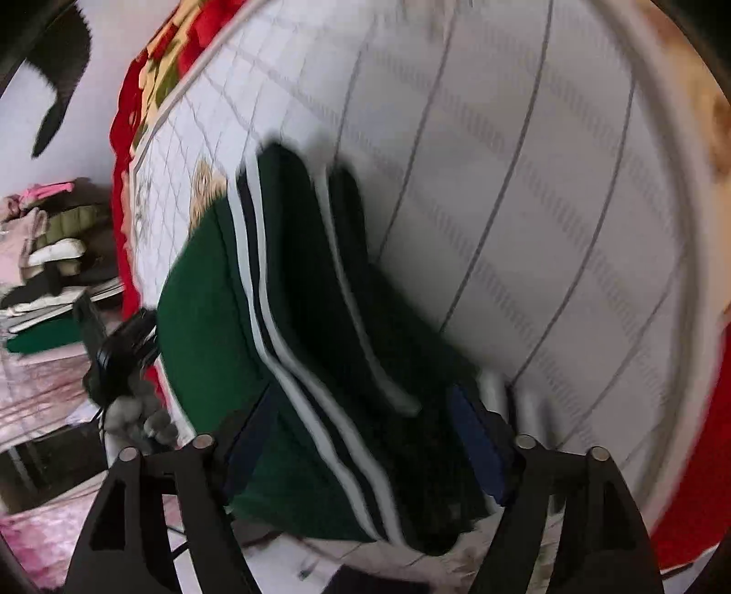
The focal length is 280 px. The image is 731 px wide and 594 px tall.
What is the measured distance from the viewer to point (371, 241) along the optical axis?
0.545ft

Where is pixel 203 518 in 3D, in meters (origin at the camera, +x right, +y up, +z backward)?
(-0.035, -0.045, -0.039)

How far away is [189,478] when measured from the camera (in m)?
0.050

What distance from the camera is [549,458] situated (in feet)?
0.187

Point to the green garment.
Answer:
(206,320)

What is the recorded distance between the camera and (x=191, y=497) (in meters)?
0.044

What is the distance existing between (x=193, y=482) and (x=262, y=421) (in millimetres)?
44

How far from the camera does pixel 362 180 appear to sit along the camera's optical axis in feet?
0.524

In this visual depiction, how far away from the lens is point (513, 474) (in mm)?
58

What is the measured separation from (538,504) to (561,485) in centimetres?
1.6

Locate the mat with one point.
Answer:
(526, 183)

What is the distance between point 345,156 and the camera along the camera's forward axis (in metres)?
0.162

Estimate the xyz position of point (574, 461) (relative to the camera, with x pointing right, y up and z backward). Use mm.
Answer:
(59, -44, -53)

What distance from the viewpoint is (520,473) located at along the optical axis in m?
0.057
